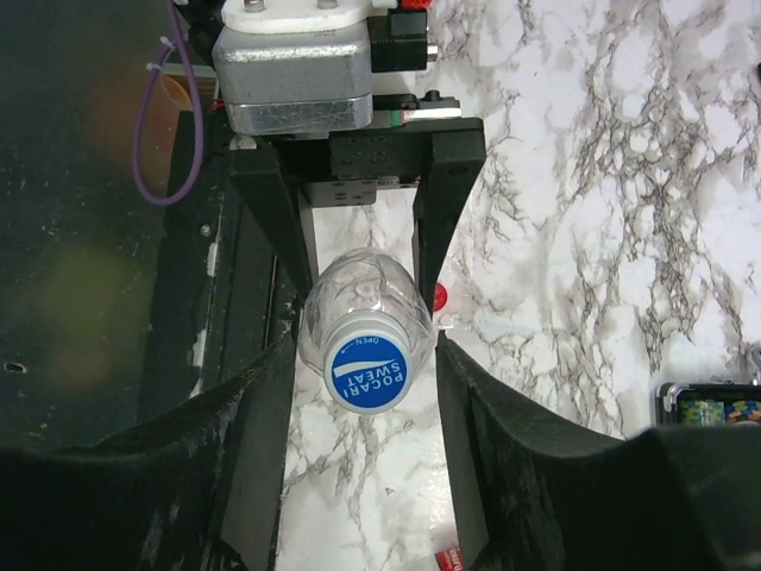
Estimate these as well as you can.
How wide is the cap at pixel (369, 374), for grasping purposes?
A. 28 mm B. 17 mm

A

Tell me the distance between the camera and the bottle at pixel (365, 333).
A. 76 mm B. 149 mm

B

